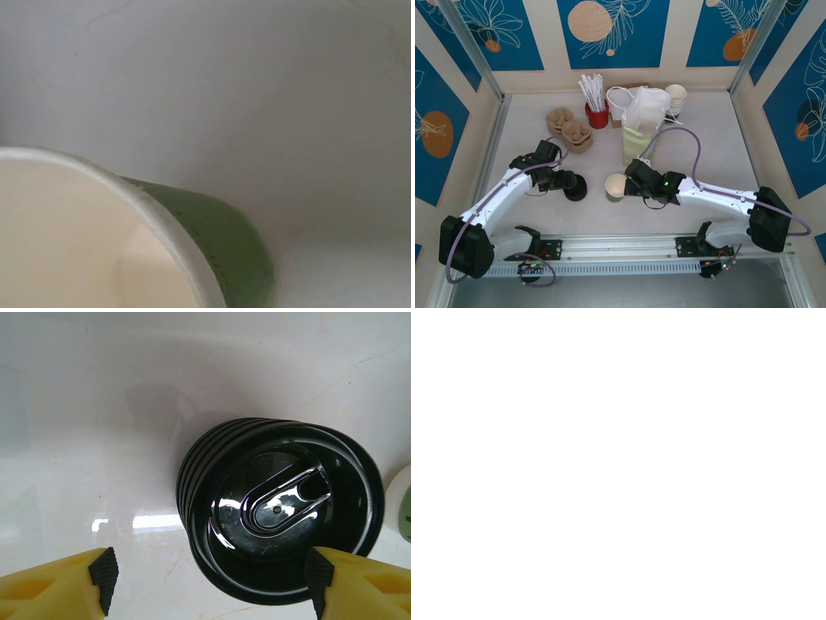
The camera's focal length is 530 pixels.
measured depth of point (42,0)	24.9cm
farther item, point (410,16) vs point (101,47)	point (101,47)
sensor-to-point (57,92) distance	24.1cm
